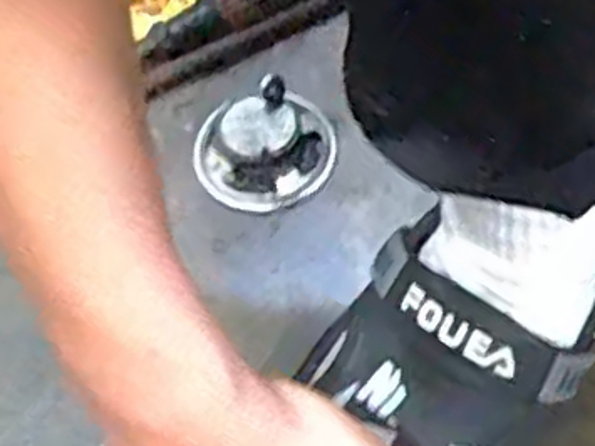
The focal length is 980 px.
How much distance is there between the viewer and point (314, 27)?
576mm

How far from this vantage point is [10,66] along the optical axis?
0.836ft

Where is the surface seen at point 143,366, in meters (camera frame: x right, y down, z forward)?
(-0.041, 0.039, 0.271)

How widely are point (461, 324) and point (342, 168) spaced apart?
0.19 meters

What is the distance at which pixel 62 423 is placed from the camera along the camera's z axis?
47.2 cm

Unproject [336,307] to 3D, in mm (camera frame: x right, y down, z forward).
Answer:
(20, 43, 493)

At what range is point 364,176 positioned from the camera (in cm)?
52.8

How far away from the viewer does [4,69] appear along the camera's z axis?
0.26 metres

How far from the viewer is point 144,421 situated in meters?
0.28

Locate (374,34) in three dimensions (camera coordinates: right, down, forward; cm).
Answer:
(4.6, -10.8, 57.3)

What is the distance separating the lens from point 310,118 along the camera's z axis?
1.768ft

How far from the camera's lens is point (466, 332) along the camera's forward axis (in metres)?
0.36

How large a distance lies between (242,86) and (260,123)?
5.0 centimetres

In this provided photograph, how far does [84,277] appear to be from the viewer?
0.27 metres

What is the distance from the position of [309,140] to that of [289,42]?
0.232ft

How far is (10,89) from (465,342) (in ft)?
0.60
